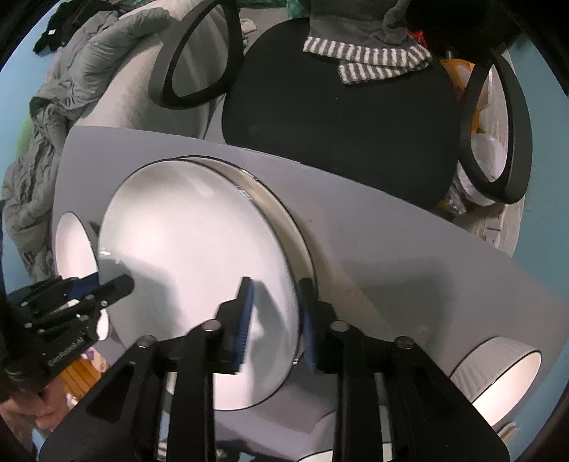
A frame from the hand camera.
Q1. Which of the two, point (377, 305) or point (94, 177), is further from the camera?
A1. Point (94, 177)

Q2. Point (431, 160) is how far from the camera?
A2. 29.8 cm

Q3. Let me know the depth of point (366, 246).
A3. 13.4 cm

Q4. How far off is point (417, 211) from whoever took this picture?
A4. 12.3 cm

